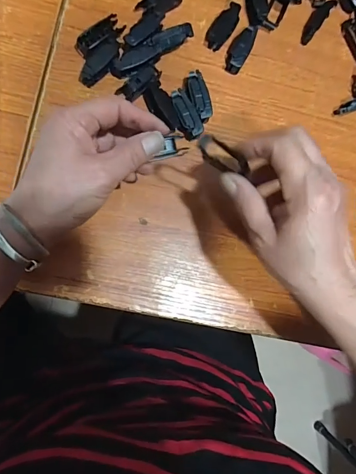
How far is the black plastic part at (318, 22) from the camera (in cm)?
38.2
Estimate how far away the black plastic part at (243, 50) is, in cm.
36.2
